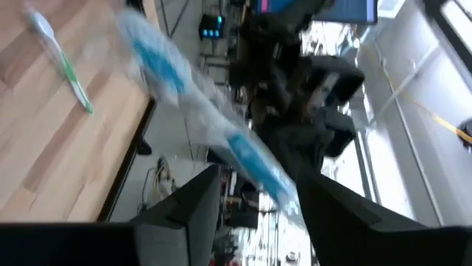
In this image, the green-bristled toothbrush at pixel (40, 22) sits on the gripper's left.
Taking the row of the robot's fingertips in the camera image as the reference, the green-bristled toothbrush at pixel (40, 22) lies above it.
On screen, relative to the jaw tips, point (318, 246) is lower.
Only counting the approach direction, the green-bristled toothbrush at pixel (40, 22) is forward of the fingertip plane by 9.7 inches.
